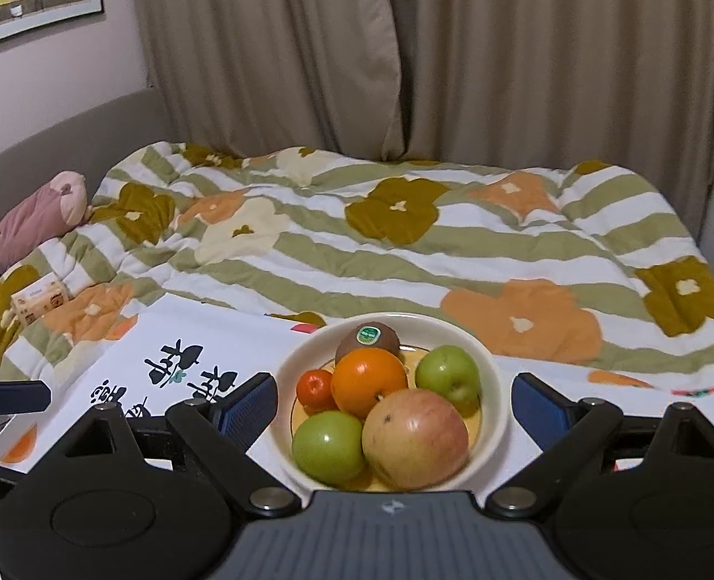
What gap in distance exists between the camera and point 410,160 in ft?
4.161

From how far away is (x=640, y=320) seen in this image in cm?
58.9

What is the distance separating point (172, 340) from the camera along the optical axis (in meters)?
0.452

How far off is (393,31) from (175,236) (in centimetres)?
81.9

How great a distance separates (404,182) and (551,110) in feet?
1.773

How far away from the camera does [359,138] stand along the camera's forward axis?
4.136 ft

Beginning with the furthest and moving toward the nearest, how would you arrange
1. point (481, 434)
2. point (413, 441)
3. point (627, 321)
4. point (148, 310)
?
1. point (627, 321)
2. point (148, 310)
3. point (481, 434)
4. point (413, 441)

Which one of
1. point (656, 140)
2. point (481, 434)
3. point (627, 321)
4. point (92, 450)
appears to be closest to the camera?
point (92, 450)

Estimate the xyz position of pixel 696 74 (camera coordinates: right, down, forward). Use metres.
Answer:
(0.987, -0.638, 0.776)

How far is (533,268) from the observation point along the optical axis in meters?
0.737

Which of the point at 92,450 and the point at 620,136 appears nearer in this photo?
the point at 92,450

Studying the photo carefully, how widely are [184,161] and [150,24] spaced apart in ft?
2.293

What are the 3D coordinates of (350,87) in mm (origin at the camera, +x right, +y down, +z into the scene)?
(-28, -618, 1158)

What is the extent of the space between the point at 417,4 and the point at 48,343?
4.321 ft

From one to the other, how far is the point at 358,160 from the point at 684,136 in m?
1.063

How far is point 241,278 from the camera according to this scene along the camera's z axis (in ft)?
2.879

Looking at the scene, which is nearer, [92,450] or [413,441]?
[92,450]

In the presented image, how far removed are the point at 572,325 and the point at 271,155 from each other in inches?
48.45

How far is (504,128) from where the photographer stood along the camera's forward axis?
1.189 m

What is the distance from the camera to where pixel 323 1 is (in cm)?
104.8

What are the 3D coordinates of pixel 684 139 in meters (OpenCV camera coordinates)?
(1.013, -0.472, 0.920)

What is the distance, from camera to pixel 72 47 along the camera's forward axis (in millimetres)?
1085

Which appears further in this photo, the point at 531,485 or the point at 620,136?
the point at 620,136
